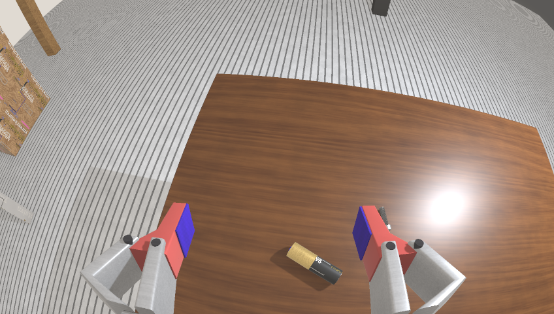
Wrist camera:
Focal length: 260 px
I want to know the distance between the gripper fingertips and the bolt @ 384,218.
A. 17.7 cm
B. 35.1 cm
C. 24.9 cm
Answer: C
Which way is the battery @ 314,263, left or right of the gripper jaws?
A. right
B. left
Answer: A
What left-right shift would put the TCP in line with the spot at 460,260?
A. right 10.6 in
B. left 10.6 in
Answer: A
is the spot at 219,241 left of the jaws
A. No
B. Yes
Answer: B
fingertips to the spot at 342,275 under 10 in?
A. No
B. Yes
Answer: B
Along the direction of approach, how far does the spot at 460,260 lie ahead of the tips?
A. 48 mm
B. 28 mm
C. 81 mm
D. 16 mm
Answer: C
